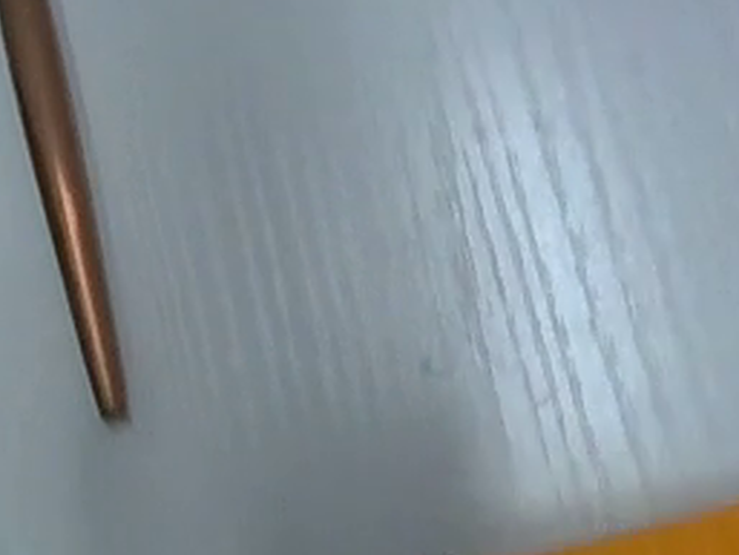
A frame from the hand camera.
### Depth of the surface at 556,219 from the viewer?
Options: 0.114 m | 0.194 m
0.194 m

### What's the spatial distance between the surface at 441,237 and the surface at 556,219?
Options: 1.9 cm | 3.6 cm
1.9 cm

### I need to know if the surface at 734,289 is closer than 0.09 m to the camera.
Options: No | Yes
No

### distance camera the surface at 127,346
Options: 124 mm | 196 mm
196 mm

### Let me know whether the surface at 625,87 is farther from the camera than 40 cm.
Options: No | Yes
No

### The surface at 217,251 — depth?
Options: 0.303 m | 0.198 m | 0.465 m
0.198 m

